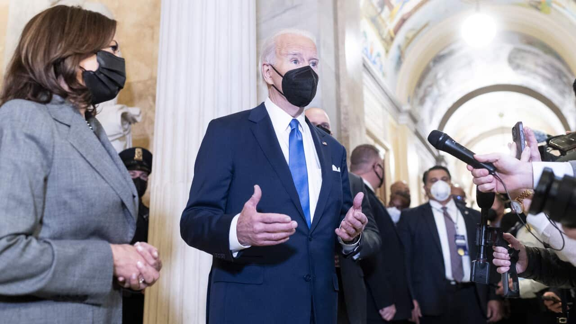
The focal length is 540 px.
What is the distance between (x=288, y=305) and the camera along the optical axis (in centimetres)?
223

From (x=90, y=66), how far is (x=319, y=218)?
44.7 inches

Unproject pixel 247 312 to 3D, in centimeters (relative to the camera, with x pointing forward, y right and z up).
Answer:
(219, -16, -61)

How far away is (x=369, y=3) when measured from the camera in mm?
12438

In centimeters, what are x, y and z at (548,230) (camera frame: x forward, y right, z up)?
(221, 107, -28)

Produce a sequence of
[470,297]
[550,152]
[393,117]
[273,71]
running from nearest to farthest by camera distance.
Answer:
[273,71]
[550,152]
[470,297]
[393,117]

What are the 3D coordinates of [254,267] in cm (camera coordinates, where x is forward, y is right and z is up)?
(226, -14, -44)

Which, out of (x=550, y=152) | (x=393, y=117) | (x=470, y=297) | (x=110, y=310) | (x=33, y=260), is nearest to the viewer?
(x=33, y=260)

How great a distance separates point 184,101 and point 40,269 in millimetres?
2212

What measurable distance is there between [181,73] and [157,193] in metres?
0.86

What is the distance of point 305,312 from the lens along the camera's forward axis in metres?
2.25

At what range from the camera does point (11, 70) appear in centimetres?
194

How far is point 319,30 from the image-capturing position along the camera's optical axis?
4930mm

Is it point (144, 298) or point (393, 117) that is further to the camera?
point (393, 117)

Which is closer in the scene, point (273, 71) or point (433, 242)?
point (273, 71)

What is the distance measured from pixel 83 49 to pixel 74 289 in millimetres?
865

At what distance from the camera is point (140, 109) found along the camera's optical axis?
16.0 feet

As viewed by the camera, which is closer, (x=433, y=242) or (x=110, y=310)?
(x=110, y=310)

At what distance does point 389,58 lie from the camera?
14.6 m

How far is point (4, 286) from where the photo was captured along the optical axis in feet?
5.35

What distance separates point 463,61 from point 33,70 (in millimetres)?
17768

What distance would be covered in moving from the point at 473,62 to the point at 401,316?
15658 millimetres

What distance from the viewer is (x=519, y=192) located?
2174 mm
